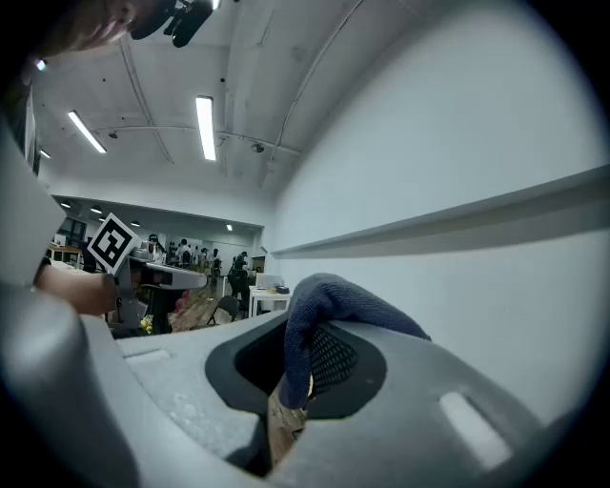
**Question:** Find the distance between the cloth near 333,304 and the camera. Report lengths in cm. Tell me briefly.
**Answer:** It's 8 centimeters away.

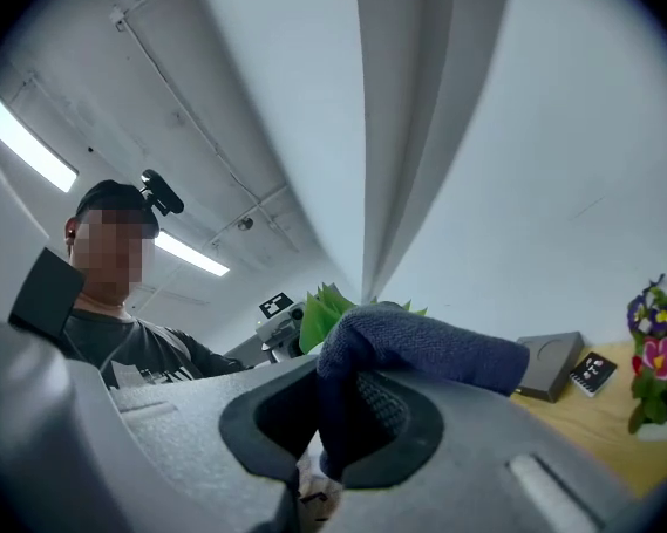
**Question:** Find the distance between the soft cloth near 436,349 and the camera. Report lengths in cm. Tell me briefly.
**Answer:** It's 8 centimeters away.

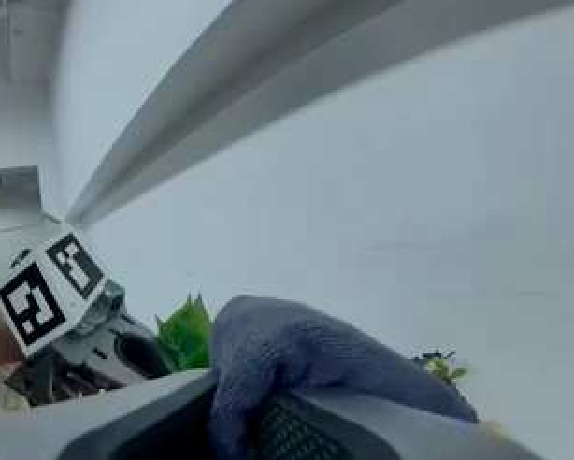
**Question:** Find the distance between the point at 475,401 and the camera. Report lengths in cm. Tell me briefly.
**Answer:** It's 39 centimeters away.

